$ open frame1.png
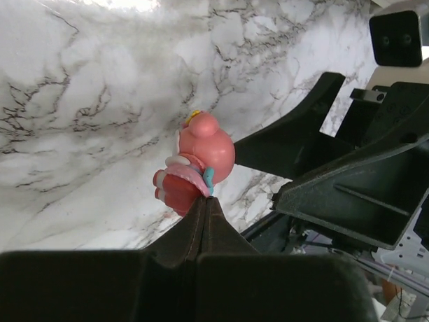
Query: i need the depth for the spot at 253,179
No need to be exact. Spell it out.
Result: thirty-seven centimetres
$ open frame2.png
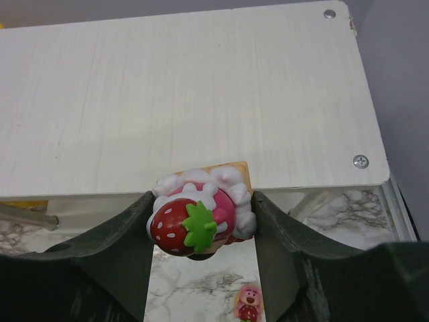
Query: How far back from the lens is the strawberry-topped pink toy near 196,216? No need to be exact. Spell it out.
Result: ten centimetres
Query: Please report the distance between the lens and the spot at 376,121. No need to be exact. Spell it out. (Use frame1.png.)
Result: nineteen centimetres
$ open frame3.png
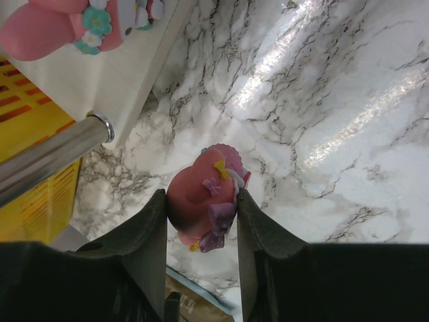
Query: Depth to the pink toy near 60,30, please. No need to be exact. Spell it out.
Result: eleven centimetres
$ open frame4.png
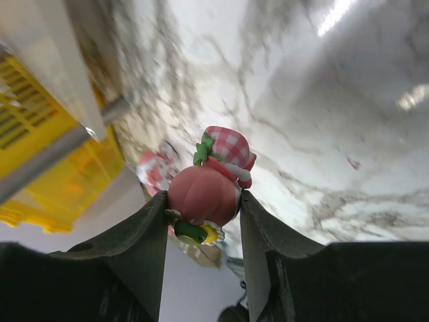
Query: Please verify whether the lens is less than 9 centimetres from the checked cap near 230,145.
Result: no
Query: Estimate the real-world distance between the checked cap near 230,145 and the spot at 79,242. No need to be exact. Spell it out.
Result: seventy-seven centimetres
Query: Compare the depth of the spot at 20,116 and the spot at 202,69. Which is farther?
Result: the spot at 20,116
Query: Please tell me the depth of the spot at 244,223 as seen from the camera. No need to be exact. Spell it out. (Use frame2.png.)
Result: thirteen centimetres
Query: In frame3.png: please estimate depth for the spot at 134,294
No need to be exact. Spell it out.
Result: seven centimetres
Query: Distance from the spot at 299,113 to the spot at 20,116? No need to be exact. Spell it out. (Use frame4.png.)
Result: forty-one centimetres
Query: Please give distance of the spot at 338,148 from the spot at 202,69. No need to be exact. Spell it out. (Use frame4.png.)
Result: eleven centimetres
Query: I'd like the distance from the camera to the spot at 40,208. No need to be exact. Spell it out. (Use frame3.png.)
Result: thirty-seven centimetres
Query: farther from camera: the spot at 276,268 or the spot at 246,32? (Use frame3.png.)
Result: the spot at 246,32
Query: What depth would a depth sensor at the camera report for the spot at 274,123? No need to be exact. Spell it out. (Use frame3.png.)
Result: twenty-two centimetres
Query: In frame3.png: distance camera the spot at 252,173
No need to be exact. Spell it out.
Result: twenty-seven centimetres
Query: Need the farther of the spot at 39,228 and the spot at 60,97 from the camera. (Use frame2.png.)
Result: the spot at 39,228
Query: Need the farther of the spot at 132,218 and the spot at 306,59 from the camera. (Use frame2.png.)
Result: the spot at 306,59
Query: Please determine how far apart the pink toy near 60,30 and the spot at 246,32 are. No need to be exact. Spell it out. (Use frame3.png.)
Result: thirteen centimetres
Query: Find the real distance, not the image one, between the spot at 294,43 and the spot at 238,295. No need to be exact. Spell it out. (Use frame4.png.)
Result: twelve centimetres
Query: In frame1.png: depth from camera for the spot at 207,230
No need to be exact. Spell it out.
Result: nine centimetres
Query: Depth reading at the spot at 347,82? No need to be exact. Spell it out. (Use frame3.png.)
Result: eighteen centimetres
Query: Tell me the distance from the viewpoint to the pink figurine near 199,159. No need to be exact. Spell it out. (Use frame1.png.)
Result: sixteen centimetres
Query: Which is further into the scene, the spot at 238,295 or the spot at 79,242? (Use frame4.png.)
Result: the spot at 79,242
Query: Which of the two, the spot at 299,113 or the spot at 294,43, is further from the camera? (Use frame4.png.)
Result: the spot at 299,113
